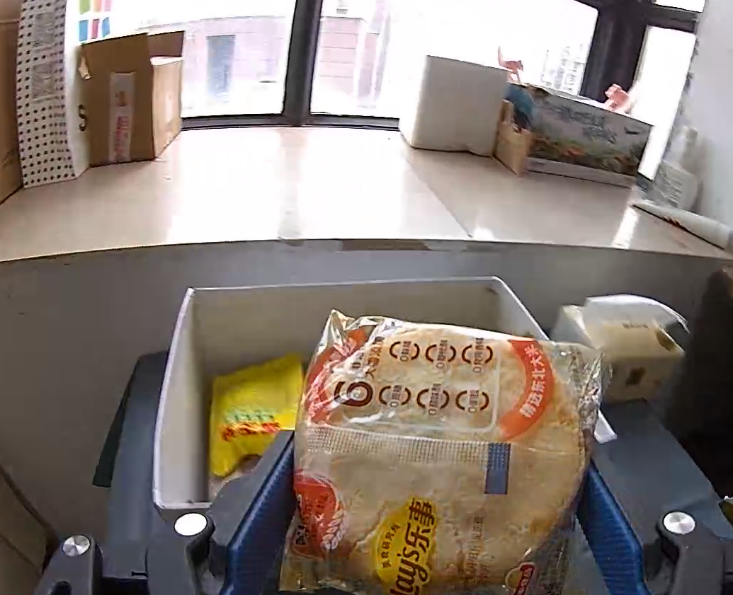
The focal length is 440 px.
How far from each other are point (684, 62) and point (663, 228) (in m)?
0.448

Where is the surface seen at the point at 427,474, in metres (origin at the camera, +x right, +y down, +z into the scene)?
(0.013, 0.040, 0.092)

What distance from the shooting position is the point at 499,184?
649 millimetres

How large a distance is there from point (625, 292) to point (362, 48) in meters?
0.720

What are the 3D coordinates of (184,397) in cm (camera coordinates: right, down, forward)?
(-13.7, 7.1, 29.8)

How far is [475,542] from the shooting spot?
0.084m

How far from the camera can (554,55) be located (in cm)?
88.3

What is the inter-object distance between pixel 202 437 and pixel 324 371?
270 mm

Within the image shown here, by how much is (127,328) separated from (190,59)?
643 mm

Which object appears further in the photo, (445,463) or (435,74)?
(435,74)

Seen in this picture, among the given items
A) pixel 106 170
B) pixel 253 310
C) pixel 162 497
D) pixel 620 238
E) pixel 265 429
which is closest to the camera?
pixel 162 497

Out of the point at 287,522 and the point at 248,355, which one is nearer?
the point at 287,522

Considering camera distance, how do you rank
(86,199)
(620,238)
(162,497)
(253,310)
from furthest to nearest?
1. (620,238)
2. (86,199)
3. (253,310)
4. (162,497)

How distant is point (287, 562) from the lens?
9.6 centimetres

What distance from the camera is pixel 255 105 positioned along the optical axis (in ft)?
2.839

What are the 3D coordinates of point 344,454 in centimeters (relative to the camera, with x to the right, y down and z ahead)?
(-0.6, 3.7, 9.8)

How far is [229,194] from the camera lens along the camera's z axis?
0.510 meters

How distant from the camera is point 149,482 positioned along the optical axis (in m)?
0.320

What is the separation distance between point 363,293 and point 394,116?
0.683m

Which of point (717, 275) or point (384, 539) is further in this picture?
point (717, 275)

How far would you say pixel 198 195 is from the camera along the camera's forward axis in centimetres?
50.5

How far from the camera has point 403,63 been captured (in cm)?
86.6
